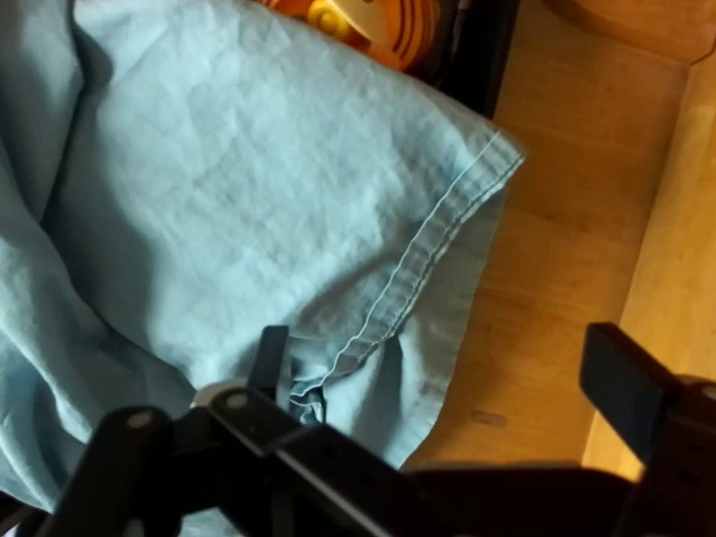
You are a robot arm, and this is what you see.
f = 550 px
So how far away from us is the blue cloth located at column 231, row 201 in this picture?
Options: 464 millimeters | 226 millimeters
226 millimeters
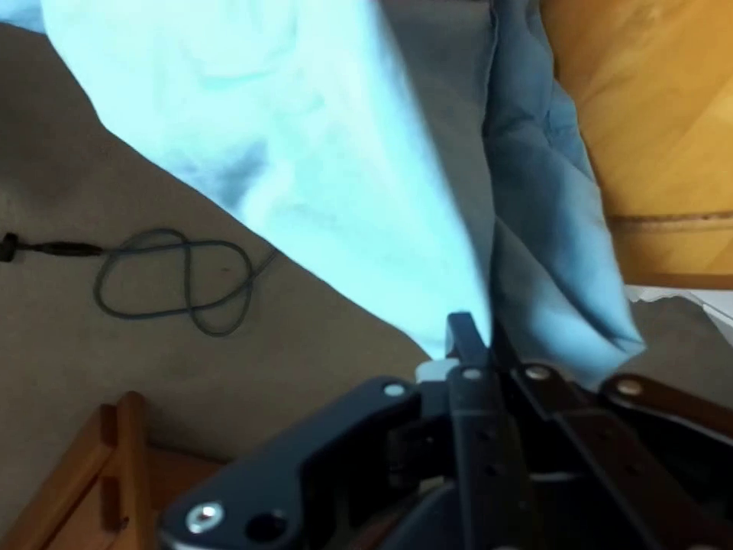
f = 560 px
So how far away from us is the floor located at column 0, row 343 in this picture?
Options: 1108 millimeters | 2087 millimeters | 3929 millimeters
1108 millimeters
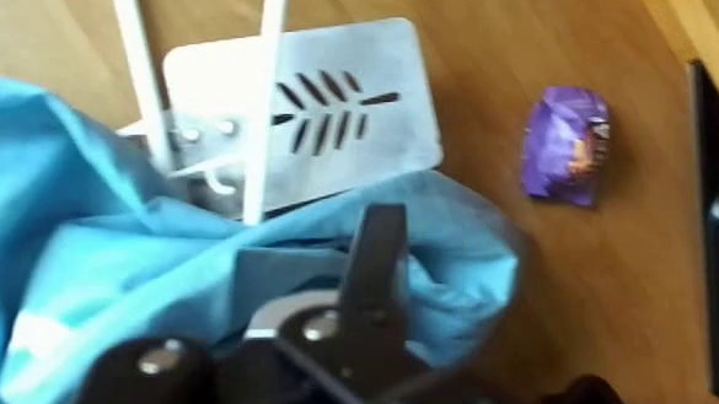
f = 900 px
So how far away from us is the cloth located at column 101, row 259 in this picture?
Options: 177 millimeters | 750 millimeters | 364 millimeters
364 millimeters
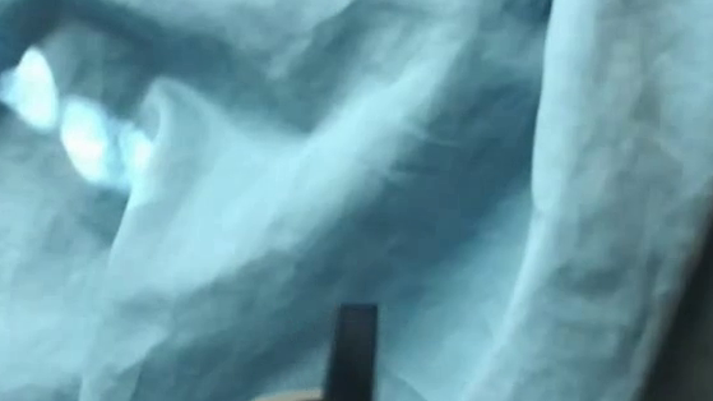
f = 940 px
So how far away from us is pixel column 279, row 312 in this picture?
Options: 304 millimeters | 733 millimeters | 472 millimeters | 196 millimeters
196 millimeters
